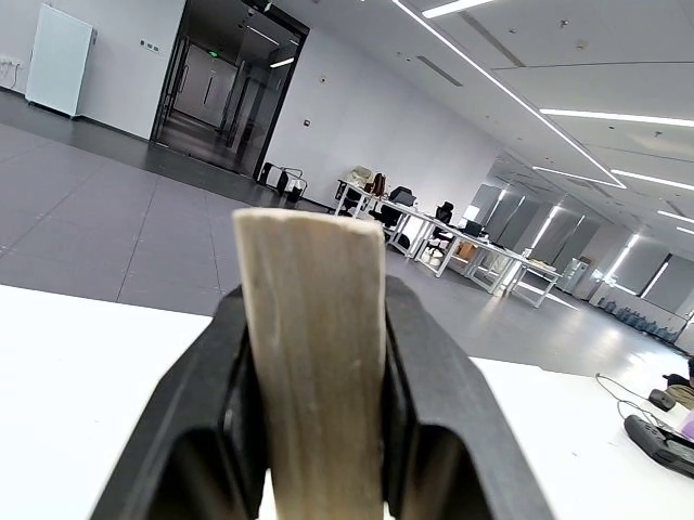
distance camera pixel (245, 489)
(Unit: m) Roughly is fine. 0.06 metres
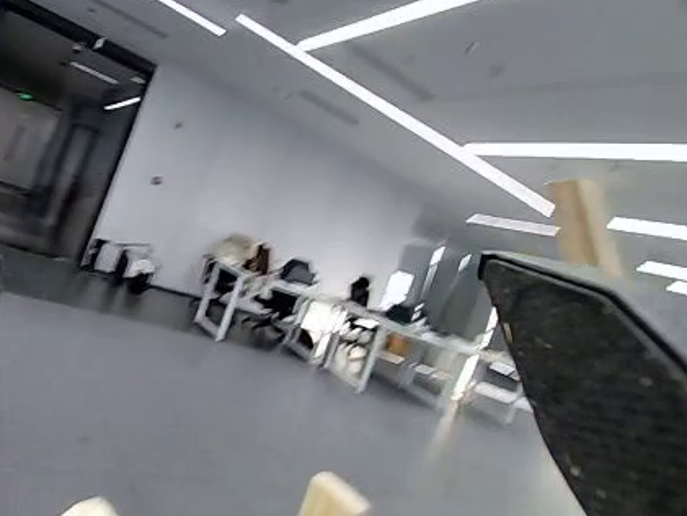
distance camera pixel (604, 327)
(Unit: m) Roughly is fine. 0.08 metres
